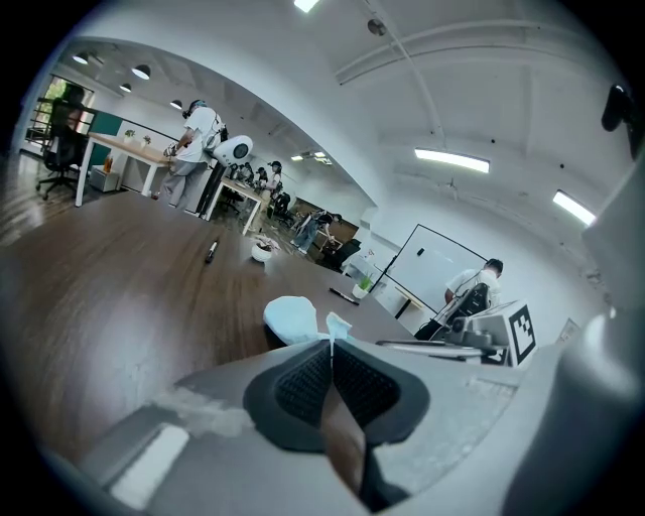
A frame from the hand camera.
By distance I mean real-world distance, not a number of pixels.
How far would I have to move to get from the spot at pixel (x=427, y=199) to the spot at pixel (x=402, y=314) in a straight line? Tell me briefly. Best guess: 2.57 m.
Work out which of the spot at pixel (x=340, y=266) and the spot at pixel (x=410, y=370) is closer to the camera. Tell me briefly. The spot at pixel (x=410, y=370), it seems.
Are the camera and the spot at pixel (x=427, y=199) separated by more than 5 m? no
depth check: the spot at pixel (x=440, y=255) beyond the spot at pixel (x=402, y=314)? no
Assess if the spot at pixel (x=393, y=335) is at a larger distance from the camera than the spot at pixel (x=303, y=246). no
